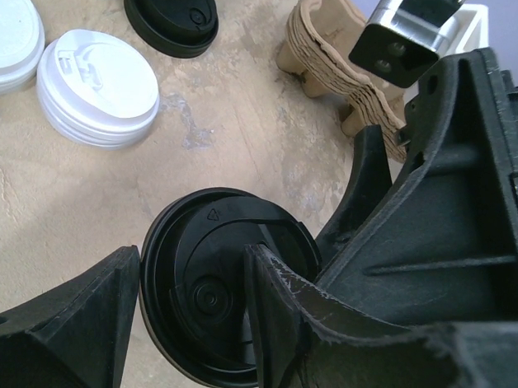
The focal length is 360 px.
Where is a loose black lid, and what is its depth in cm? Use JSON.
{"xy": [171, 20], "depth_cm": 30.0}
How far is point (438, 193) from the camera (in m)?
0.14
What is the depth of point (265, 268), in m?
0.11
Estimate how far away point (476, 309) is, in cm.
12.9
